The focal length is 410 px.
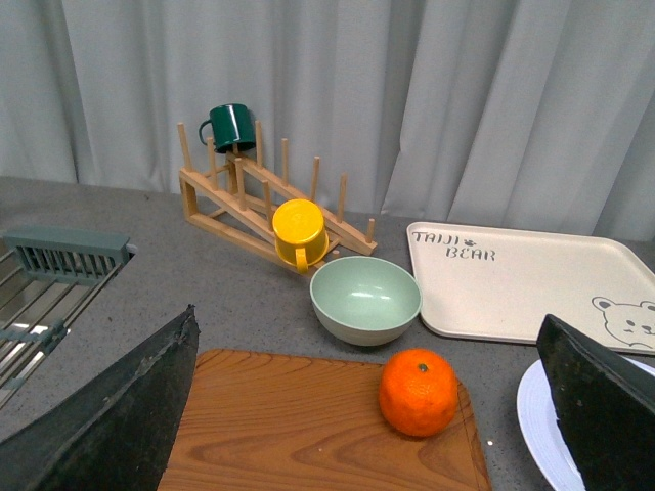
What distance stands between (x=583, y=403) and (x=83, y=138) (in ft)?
2.969

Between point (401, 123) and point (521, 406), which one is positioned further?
point (401, 123)

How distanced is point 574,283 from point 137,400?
2.271ft

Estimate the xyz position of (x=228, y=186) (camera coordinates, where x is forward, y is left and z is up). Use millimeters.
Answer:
(733, 176, 117)

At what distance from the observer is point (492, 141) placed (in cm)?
66.6

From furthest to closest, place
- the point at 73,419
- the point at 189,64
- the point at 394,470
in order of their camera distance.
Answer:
the point at 189,64 → the point at 394,470 → the point at 73,419

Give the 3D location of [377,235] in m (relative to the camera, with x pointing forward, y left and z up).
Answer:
(0.713, -0.088, 0.028)

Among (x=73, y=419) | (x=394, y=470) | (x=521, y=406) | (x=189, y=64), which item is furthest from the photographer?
(x=189, y=64)

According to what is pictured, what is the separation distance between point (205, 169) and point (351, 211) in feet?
0.940

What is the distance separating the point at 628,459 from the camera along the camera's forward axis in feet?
0.239

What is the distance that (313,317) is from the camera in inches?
20.79

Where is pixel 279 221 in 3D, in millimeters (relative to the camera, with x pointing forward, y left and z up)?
(532, 61, 40)

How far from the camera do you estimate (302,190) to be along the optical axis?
0.768 metres

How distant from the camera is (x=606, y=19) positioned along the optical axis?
569mm

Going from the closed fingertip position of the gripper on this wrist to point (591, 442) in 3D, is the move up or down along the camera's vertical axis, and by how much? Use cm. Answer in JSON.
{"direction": "down", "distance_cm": 2.0}

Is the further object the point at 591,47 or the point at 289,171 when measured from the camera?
the point at 289,171

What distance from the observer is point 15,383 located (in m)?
0.433

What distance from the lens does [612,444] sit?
7.6cm

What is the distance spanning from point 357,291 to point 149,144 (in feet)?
1.646

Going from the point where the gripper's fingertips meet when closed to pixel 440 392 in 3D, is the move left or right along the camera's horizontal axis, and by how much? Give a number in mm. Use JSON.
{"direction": "right", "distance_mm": 88}

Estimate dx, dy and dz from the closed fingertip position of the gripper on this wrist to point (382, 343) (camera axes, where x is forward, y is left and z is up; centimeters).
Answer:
(36.4, -5.3, -8.6)

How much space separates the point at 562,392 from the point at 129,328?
0.505 meters

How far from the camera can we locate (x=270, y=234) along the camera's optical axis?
1.964 ft

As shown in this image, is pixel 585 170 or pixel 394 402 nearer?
pixel 394 402

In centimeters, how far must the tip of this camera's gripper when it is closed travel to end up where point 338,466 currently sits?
30.6

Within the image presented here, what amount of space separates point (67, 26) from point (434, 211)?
0.688m

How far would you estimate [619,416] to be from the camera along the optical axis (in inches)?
2.92
